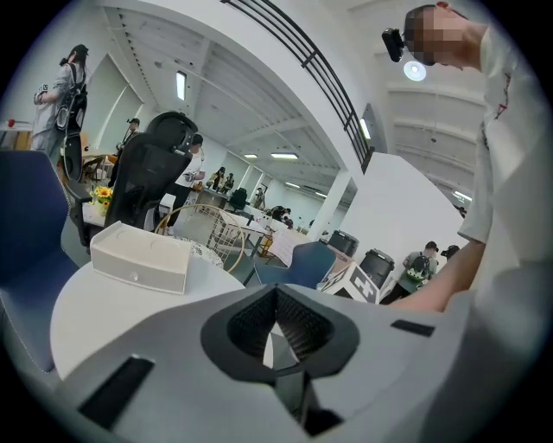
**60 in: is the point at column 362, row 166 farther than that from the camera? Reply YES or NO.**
YES

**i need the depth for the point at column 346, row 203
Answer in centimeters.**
453.3 cm

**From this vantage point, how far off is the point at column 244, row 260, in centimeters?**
198.9 cm

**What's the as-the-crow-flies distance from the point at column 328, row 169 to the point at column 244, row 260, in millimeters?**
3351 mm

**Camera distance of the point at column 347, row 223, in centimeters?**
317.8 cm

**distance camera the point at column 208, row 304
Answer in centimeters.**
6.8 cm

